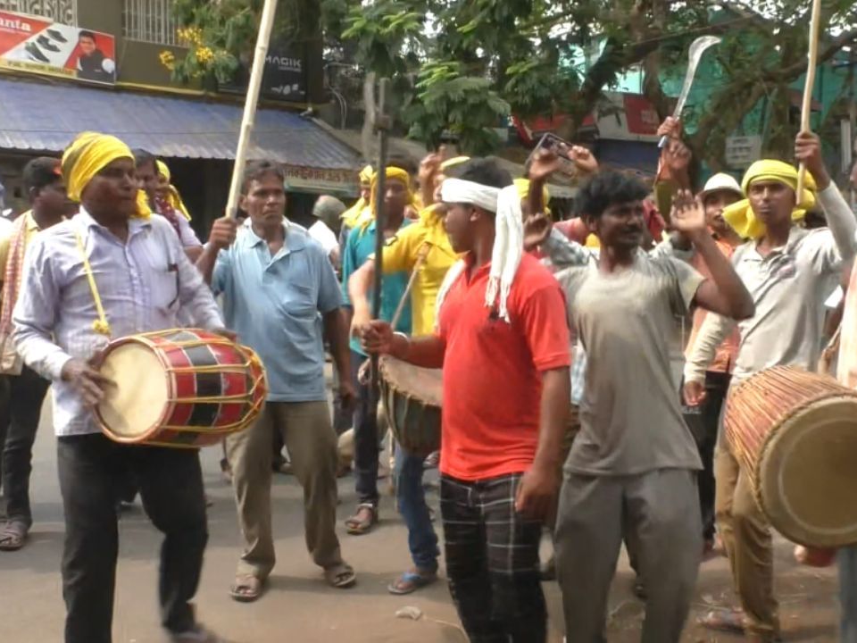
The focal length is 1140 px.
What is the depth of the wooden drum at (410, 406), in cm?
423.4
